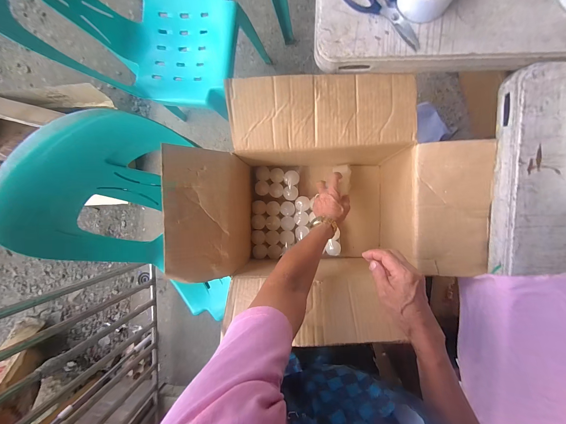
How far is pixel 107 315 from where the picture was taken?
1326 millimetres

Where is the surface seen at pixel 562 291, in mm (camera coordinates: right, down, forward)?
(432, 124, 378)

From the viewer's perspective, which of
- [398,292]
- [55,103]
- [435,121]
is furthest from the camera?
[55,103]

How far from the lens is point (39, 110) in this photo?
1.004 metres

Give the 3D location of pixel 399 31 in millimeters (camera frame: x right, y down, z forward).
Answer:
(192, -297, 401)

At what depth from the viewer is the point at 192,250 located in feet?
1.424

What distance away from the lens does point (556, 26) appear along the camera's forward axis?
381 millimetres

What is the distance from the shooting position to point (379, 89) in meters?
0.454

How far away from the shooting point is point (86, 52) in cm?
131.6

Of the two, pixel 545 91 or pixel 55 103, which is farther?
pixel 55 103

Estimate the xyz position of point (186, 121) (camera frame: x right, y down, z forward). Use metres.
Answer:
(-0.485, -0.456, 1.226)

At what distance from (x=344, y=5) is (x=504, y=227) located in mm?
457

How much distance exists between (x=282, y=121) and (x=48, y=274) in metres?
1.707

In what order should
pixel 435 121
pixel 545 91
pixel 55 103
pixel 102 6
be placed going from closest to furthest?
pixel 545 91 < pixel 435 121 < pixel 102 6 < pixel 55 103

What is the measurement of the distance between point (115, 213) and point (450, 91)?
1.757 meters

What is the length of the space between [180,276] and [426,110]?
698 mm

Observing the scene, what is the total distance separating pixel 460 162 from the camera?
1.438 feet

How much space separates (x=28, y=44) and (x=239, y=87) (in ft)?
1.880

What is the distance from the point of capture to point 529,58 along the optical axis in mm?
400

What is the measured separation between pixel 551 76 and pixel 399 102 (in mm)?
215

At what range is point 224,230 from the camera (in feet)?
1.563

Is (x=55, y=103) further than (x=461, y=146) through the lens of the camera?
Yes
